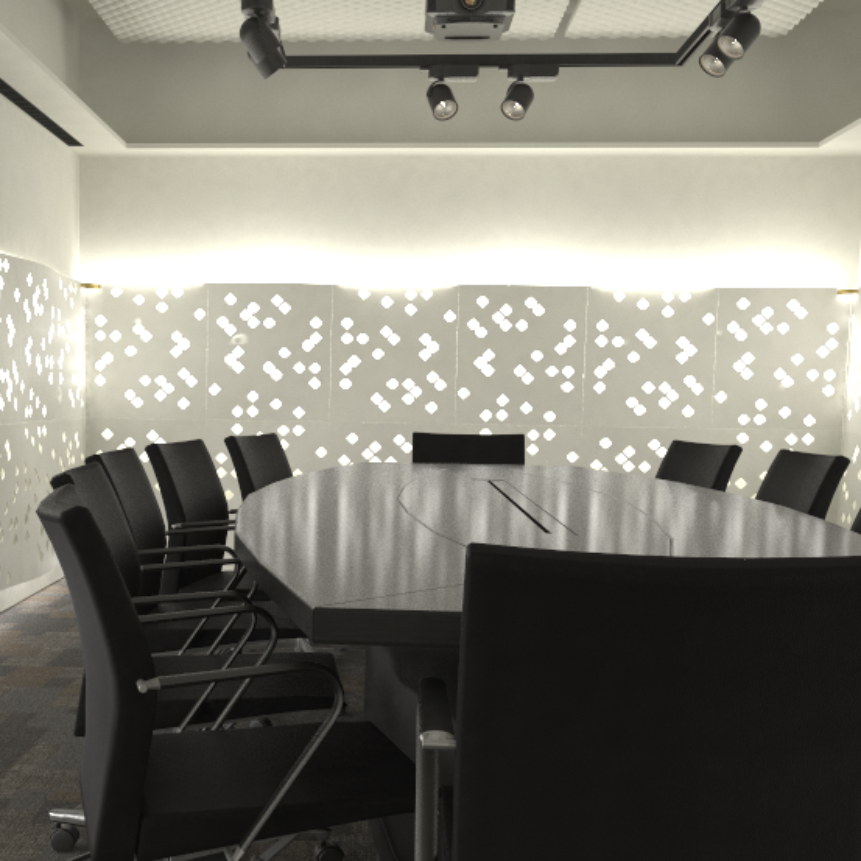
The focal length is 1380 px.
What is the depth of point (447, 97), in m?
4.890
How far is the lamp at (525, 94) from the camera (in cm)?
493.6
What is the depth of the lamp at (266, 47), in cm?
437.6
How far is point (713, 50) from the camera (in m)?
4.138
